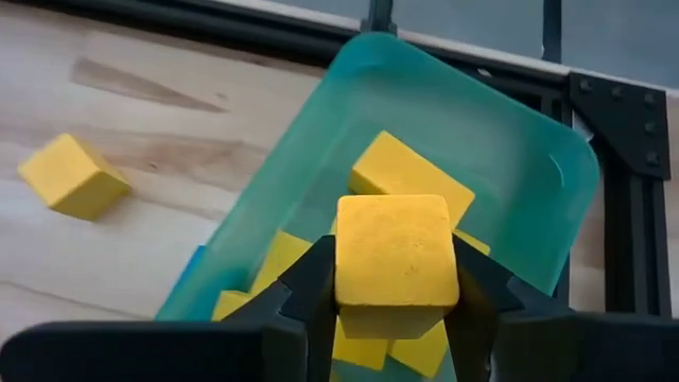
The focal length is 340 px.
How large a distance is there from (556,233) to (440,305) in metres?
0.10

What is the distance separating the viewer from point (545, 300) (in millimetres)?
65

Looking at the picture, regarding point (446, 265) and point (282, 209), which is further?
point (282, 209)

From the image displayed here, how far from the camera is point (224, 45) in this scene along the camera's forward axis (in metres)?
0.23

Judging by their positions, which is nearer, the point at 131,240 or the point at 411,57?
the point at 411,57

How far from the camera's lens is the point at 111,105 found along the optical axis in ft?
0.71

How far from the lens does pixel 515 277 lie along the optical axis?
0.07m

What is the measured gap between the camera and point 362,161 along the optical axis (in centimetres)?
17.9

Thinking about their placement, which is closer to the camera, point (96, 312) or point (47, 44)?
point (96, 312)

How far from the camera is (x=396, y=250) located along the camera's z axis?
86mm

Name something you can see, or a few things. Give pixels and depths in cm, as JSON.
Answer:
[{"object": "yellow block", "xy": [395, 249], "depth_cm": 8.6}, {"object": "green tray", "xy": [499, 159], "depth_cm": 21.1}]

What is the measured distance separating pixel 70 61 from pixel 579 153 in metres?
0.30

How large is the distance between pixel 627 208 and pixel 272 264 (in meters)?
0.20

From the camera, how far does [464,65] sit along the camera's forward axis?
219 mm

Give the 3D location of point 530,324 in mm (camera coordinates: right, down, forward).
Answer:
(29, 20, 53)

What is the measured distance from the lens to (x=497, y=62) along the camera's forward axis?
0.718 feet

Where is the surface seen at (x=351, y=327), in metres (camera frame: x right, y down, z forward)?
(0.002, 0.041, 0.104)

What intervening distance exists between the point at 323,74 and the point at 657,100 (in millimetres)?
206
